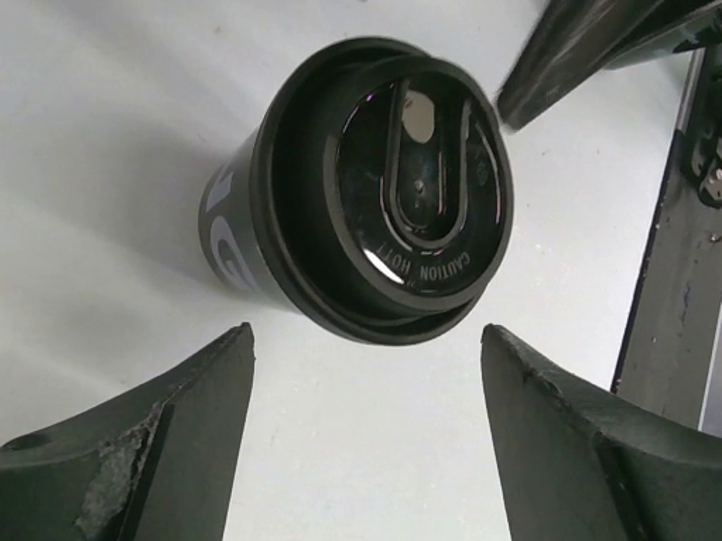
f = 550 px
How far from the spot at (647,64) is the takeout coffee located at (389,194)?
(A) 181 mm
(B) 82 mm
(C) 397 mm
(C) 397 mm
Who is nearer to the camera, the spot at (611,197) or the takeout coffee located at (389,194)?
(A) the spot at (611,197)
(B) the takeout coffee located at (389,194)
(B) the takeout coffee located at (389,194)
Given the spot at (447,339) and the spot at (647,64), return the one closer to the camera.
(A) the spot at (647,64)
(B) the spot at (447,339)
(B) the spot at (447,339)
how far away is the spot at (181,297) from the spot at (119,44)
(A) 481 mm
(B) 104 mm
(C) 289 mm
(D) 173 mm
(B) 104 mm
how far apart the spot at (526,221) and the spot at (591,359)
(A) 195 mm
(B) 621 mm
(C) 348 mm
(D) 109 mm
(D) 109 mm
